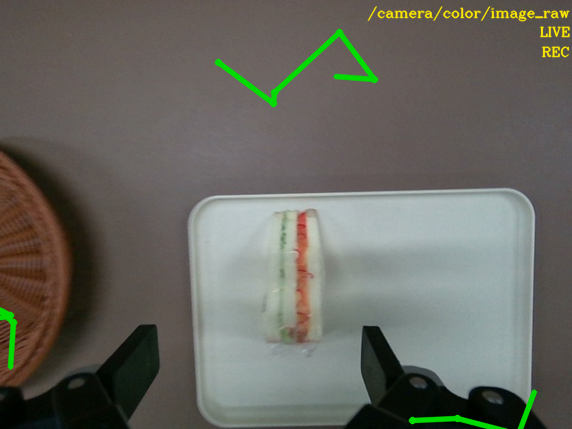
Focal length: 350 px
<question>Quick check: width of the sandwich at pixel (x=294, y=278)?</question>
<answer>about 52mm</answer>
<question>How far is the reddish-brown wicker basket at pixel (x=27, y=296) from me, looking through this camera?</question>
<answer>about 382mm</answer>
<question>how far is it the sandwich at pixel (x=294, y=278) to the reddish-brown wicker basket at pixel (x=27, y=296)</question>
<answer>about 303mm</answer>
